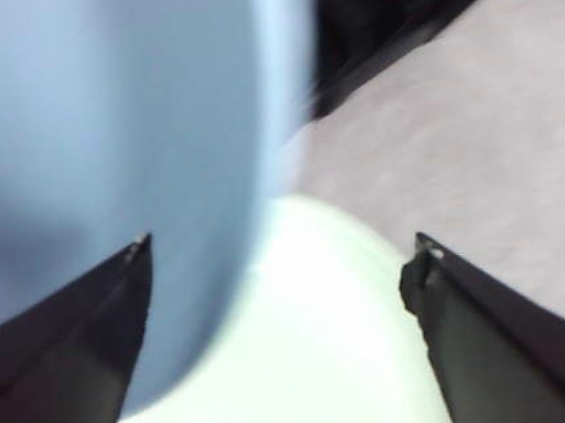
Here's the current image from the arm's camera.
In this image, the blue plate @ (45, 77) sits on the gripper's left.
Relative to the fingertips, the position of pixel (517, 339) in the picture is lower.
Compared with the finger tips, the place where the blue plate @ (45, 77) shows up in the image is higher.
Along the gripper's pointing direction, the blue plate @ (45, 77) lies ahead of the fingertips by 0.038 m.
